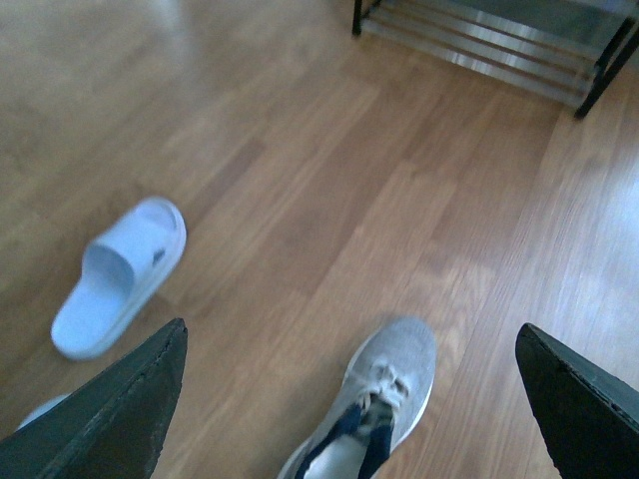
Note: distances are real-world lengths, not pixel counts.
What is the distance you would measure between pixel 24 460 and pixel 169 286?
1.730 feet

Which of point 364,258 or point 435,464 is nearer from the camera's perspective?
point 435,464

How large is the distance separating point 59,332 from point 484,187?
0.658 meters

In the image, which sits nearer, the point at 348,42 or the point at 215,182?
the point at 215,182

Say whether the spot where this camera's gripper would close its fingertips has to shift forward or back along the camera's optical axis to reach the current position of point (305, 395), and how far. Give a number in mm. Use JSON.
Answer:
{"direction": "forward", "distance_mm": 387}

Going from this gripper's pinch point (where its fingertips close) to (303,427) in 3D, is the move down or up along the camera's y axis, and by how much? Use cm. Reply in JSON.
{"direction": "down", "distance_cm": 19.4}

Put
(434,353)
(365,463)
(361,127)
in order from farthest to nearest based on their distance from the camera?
(361,127)
(434,353)
(365,463)

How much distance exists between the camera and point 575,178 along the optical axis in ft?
2.228

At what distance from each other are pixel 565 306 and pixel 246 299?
0.446 metres

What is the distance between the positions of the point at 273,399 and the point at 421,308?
0.751 feet

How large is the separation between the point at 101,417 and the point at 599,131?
911 millimetres

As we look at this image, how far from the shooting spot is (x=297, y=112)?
0.748 m

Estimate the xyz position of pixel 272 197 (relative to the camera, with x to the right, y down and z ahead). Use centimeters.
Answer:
(-7.7, -7.6, 64.2)

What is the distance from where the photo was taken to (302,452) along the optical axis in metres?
0.397

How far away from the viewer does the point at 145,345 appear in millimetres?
85

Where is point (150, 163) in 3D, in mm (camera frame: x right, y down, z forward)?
(-288, -138, 674)

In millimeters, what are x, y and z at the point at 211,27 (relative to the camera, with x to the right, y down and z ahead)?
(-246, -492, 894)

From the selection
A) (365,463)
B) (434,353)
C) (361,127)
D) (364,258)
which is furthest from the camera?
(361,127)

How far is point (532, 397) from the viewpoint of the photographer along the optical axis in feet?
0.302

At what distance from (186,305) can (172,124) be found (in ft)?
1.196

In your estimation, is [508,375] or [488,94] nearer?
[508,375]

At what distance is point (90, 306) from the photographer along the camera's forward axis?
0.510 metres

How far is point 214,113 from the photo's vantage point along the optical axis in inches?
29.23

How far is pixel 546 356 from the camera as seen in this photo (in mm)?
87

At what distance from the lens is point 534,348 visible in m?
0.092

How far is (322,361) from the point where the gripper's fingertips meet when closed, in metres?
0.427

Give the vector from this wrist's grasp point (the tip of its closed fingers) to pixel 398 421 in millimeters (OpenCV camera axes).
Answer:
(73, 158, 303)
